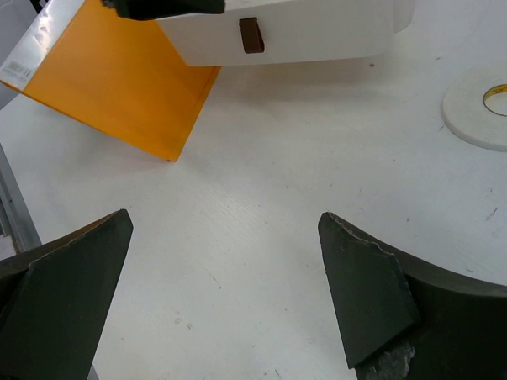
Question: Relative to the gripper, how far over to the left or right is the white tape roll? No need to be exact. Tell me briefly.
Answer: Roughly 24 centimetres to the right for the white tape roll.

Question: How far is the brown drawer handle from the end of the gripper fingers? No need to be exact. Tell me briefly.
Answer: Looks like 26 centimetres.

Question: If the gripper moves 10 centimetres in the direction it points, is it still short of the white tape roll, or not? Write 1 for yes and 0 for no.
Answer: 1

